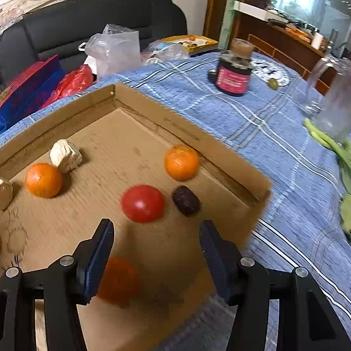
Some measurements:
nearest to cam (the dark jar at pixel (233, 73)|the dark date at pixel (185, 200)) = dark date
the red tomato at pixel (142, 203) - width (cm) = 3.4
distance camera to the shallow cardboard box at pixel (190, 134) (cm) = 17.5
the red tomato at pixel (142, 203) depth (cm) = 13.7
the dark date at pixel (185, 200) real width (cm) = 1.8
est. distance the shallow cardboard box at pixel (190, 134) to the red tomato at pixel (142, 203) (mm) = 80
